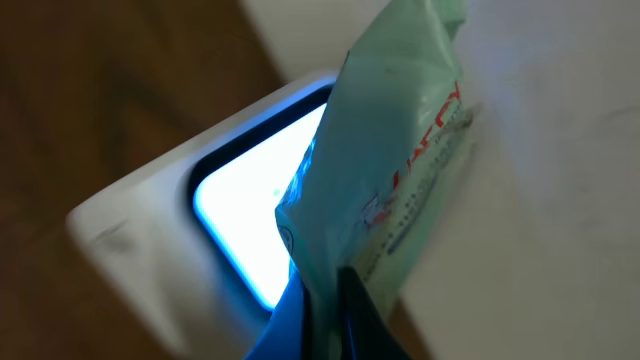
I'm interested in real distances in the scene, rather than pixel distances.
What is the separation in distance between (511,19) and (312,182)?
11.8 centimetres

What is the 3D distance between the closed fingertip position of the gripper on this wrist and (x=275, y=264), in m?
0.030

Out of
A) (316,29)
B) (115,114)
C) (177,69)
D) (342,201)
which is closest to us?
(342,201)

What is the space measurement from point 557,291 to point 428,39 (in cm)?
17.6

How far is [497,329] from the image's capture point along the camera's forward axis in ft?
0.771

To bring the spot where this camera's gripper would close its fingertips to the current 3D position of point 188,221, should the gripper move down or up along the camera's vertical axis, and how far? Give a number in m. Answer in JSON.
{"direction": "up", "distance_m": 0.021}

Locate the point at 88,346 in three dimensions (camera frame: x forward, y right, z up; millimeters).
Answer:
(137, -97, -72)

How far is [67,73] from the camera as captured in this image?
0.477 feet

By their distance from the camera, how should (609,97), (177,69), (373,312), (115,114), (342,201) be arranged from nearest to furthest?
(373,312), (342,201), (609,97), (115,114), (177,69)

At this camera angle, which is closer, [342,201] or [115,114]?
[342,201]

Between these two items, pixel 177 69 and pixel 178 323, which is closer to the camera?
pixel 178 323

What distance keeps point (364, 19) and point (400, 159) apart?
0.110 m

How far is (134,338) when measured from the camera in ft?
0.483

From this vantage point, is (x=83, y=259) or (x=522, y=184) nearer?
(x=83, y=259)

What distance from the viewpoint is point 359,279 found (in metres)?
0.084

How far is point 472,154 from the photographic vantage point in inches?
7.10

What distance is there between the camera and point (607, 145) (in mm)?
140

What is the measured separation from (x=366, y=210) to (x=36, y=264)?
134 millimetres

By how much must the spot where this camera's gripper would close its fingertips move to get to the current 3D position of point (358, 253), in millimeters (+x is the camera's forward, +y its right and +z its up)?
(3, 13, 12)

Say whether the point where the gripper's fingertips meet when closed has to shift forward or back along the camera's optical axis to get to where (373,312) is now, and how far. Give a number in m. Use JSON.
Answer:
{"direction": "back", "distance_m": 0.027}

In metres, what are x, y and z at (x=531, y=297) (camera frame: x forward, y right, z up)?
(0.203, 0.136, -0.075)

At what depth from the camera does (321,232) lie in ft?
0.294

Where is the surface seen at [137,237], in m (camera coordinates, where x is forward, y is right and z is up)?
(0.150, -0.083, -0.028)

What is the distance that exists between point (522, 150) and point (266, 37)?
0.170 meters

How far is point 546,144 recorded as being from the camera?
155 mm

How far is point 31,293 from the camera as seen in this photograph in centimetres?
12.8

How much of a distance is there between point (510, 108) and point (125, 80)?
7.47 inches
